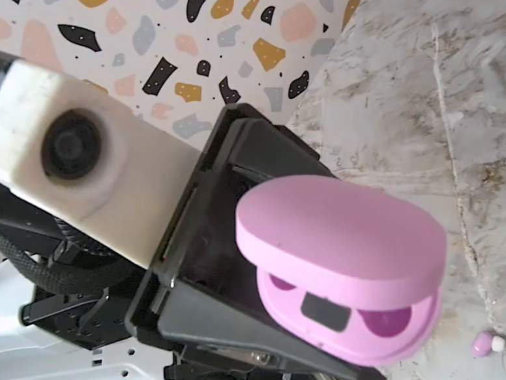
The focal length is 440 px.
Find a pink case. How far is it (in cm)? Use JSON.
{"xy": [341, 245], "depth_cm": 11.1}
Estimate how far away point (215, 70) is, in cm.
65.1
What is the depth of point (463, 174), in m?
0.442
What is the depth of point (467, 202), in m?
0.430
